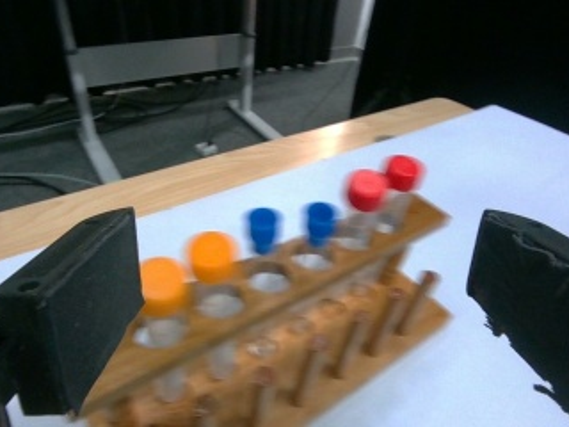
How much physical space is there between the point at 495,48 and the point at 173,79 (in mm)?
1617

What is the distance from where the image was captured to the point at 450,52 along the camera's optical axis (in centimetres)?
132.6

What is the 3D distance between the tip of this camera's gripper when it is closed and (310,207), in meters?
0.080

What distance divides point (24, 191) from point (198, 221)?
1320 millimetres

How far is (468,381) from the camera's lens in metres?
0.262

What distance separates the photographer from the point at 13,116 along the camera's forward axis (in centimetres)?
171.3

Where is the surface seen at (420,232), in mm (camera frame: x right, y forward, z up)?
(86, 249, -12)

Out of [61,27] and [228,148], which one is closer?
[61,27]

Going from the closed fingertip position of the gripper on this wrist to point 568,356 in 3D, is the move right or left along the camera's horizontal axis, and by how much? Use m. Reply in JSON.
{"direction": "right", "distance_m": 0.043}

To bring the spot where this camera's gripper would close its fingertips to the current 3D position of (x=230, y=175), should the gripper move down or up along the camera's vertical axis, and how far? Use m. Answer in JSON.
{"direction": "up", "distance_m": 0.053}

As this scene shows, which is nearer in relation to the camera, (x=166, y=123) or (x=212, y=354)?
(x=212, y=354)

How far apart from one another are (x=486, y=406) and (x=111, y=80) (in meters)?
1.685

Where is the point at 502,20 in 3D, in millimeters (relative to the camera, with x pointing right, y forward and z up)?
(617, 1115, 547)

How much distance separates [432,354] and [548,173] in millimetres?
362

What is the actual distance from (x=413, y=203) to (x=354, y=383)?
0.123 m

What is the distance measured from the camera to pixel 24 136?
5.359ft

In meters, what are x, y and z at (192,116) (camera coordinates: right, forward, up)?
(-0.460, 1.918, 0.485)

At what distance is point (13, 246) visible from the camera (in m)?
0.334

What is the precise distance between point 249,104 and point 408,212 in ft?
5.747

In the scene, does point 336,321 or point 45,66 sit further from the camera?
point 45,66

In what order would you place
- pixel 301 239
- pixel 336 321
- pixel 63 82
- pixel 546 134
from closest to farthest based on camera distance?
pixel 301 239 < pixel 336 321 < pixel 546 134 < pixel 63 82

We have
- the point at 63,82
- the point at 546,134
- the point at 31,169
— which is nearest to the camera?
the point at 546,134

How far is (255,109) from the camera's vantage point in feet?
6.743

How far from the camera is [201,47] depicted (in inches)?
65.57

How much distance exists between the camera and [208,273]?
15.4cm

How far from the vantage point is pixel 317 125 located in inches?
77.89

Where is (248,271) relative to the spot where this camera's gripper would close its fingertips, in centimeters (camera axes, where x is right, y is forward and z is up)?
(-2.4, 8.6, -2.2)
